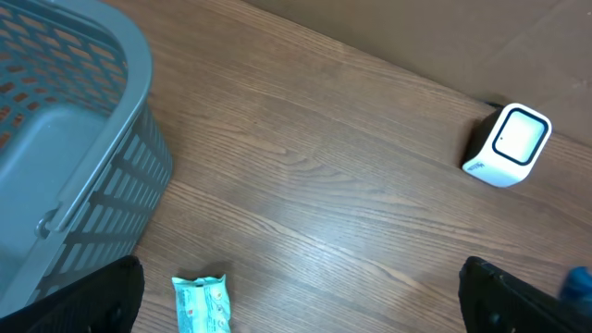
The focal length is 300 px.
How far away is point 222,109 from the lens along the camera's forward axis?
526mm

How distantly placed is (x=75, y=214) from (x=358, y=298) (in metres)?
0.398

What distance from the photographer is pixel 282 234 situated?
481 millimetres

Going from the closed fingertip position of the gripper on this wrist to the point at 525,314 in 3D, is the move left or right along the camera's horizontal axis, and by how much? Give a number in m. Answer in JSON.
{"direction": "right", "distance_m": 0.050}

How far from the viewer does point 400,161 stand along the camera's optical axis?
54.4cm

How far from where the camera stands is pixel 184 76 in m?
0.535

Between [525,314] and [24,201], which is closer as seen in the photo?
[525,314]

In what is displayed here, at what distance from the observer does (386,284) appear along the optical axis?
1.573 feet

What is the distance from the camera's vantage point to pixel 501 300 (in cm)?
7.0

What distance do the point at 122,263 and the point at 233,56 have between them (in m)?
0.532

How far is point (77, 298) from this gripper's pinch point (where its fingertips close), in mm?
57

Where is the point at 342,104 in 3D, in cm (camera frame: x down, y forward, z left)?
(-11.7, 56.0, -8.3)

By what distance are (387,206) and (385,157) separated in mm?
89

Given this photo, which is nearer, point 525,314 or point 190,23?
point 525,314

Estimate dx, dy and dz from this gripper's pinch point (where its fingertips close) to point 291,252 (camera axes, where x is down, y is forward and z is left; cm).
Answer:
(9.9, 38.0, 0.9)

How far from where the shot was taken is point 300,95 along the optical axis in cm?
55.4

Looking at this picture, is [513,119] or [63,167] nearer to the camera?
[63,167]

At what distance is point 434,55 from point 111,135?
21.53 inches

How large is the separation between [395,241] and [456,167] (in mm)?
189

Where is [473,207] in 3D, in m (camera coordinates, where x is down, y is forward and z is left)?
(0.072, 0.538, -0.315)

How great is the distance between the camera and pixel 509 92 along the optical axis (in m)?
0.564

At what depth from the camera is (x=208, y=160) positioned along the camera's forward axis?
1.633 ft

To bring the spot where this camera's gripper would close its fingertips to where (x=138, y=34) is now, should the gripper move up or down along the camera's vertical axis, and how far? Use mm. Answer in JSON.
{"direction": "up", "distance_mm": 140}

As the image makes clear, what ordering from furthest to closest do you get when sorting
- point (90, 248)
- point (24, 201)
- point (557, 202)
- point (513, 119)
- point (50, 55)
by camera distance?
1. point (557, 202)
2. point (513, 119)
3. point (24, 201)
4. point (50, 55)
5. point (90, 248)

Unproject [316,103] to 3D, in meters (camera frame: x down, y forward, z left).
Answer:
(-0.119, 0.554, -0.034)

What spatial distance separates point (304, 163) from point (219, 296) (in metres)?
0.245

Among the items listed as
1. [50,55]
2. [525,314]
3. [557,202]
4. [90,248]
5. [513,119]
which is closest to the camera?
[525,314]
